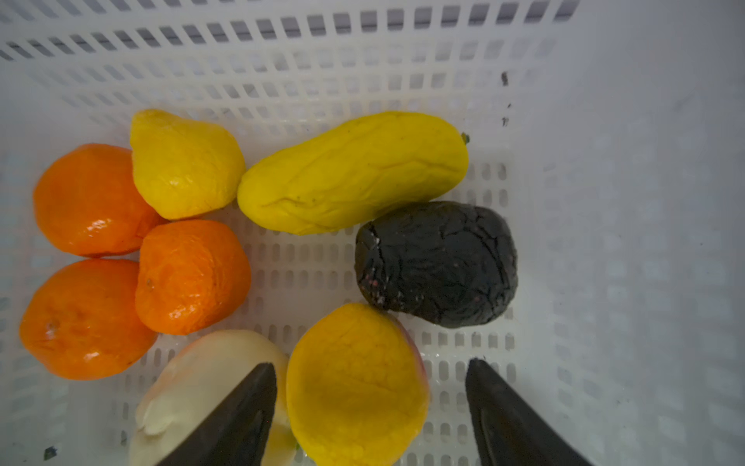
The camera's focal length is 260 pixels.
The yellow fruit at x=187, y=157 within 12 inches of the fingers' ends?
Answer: Yep.
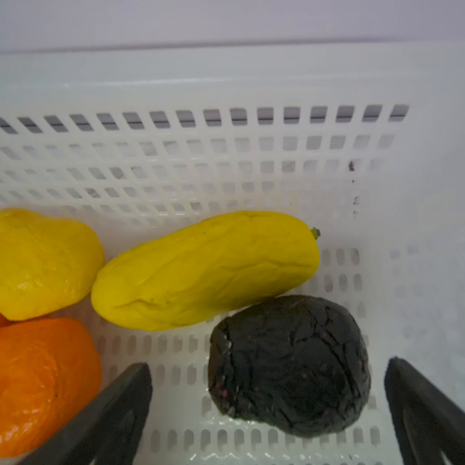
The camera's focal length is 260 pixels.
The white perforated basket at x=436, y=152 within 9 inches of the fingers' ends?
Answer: Yep.
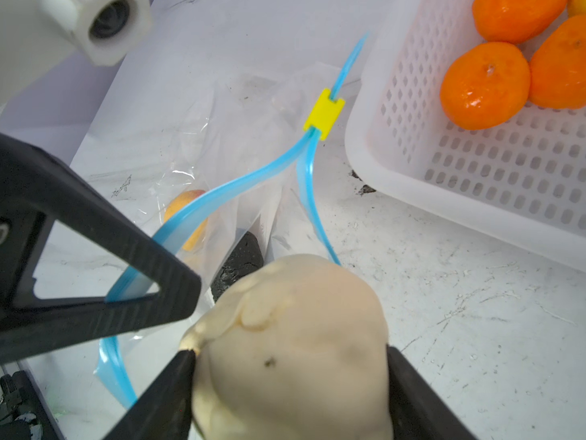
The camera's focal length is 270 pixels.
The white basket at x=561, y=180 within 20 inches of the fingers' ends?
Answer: Yep.
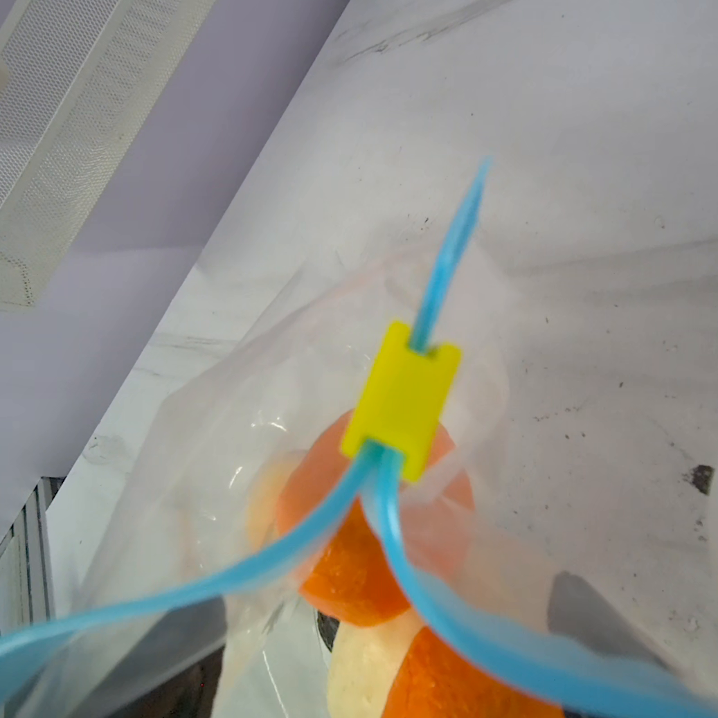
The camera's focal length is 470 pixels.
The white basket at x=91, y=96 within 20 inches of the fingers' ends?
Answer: Yep.
